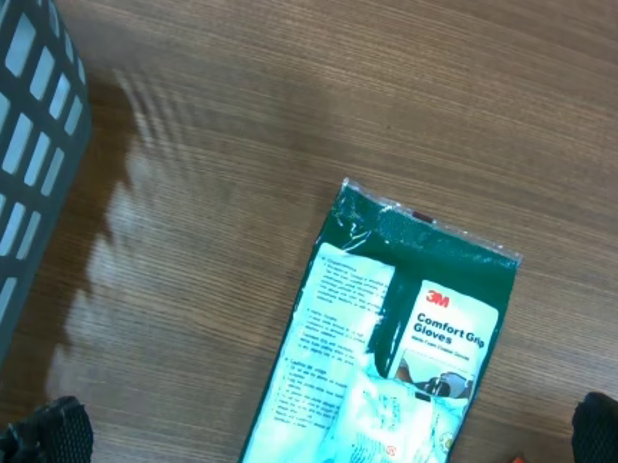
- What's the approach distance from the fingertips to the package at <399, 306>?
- Roughly 0.185 m
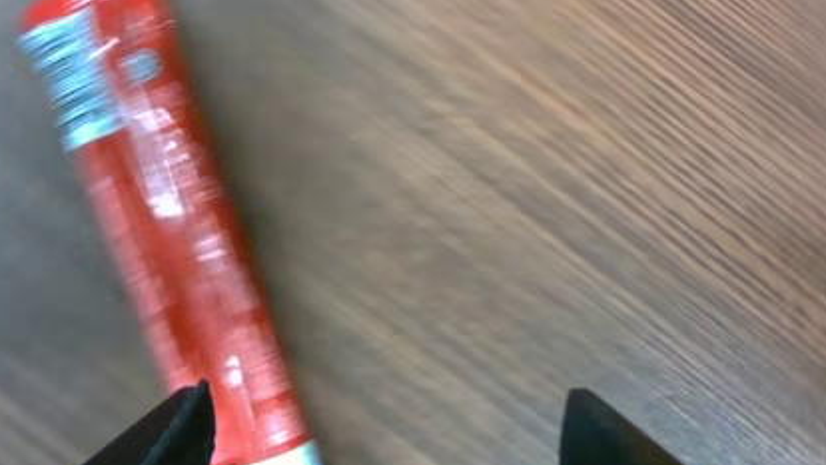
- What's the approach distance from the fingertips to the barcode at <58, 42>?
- Roughly 0.081 m
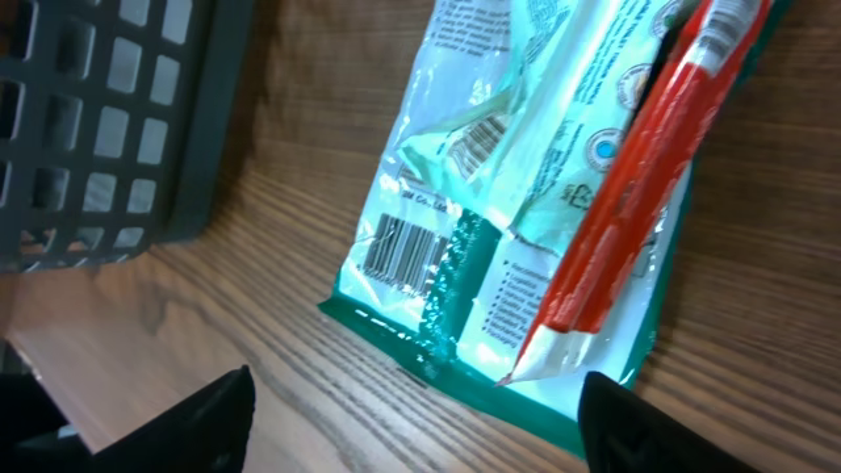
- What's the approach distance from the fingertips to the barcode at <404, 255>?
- Roughly 0.102 m
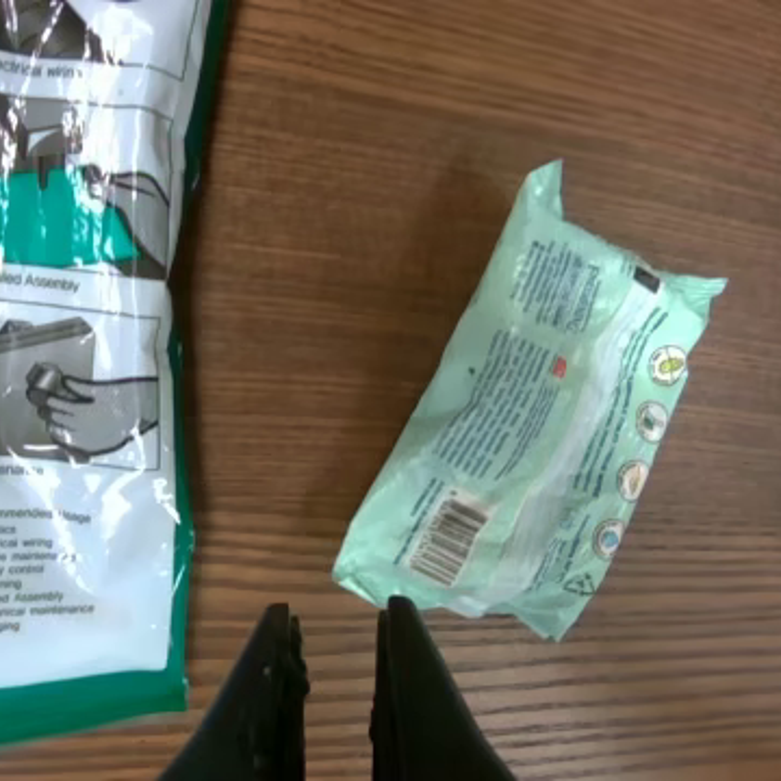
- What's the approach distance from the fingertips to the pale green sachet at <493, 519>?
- Roughly 0.092 m
